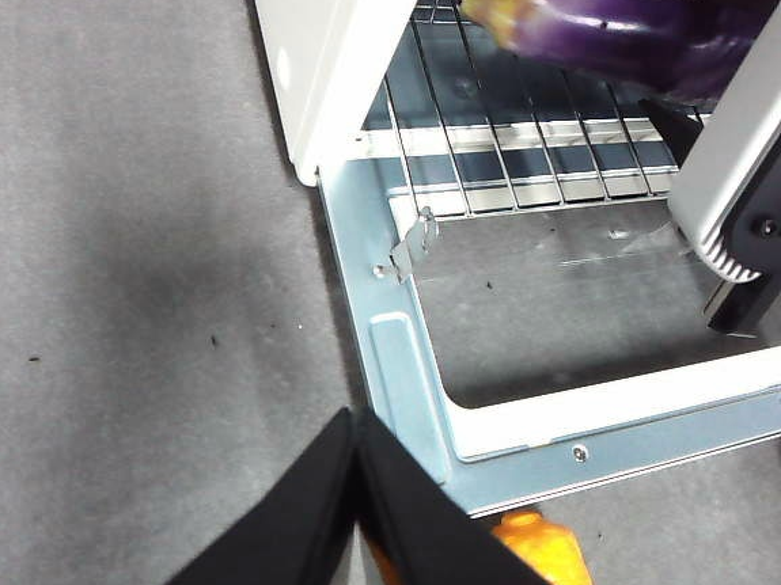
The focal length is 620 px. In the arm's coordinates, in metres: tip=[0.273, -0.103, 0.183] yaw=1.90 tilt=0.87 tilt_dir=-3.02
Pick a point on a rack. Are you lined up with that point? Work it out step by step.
Rack: at (510, 139)
Spot straight below the gripper: (271, 519)
Offset right in the image ≈ 0.107 m
Offset up in the image ≈ 0.181 m
Image right, in the arm's axes = (cos(yaw), sin(yaw)) = (cos(1.90), sin(1.90)) = (-0.323, 0.946)
Image up, in the arm's axes = (-sin(yaw), cos(yaw)) = (-0.946, -0.323)
Move = offset right × image right + offset up × image up = 0.107 × (-0.323, 0.946) + 0.181 × (-0.946, -0.323) = (-0.206, 0.043) m
Target = tip + move = (0.273, -0.103) + (-0.206, 0.043) = (0.067, -0.060) m
Length of the move = √((-0.206)² + 0.043²) = 0.210 m
Lined up (within 0.02 m)? 0.210 ≥ 0.02, so no
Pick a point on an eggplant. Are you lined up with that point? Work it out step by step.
Eggplant: at (618, 30)
Spot straight below the gripper: (271, 519)
Offset right in the image ≈ 0.117 m
Offset up in the image ≈ 0.175 m
Image right, in the arm's axes = (cos(yaw), sin(yaw)) = (cos(1.90), sin(1.90)) = (-0.323, 0.946)
Image up, in the arm's axes = (-sin(yaw), cos(yaw)) = (-0.946, -0.323)
Move = offset right × image right + offset up × image up = 0.117 × (-0.323, 0.946) + 0.175 × (-0.946, -0.323) = (-0.203, 0.054) m
Target = tip + move = (0.273, -0.103) + (-0.203, 0.054) = (0.070, -0.049) m
Length of the move = √((-0.203)² + 0.054²) = 0.210 m
Lined up (within 0.02 m)? 0.210 ≥ 0.02, so no
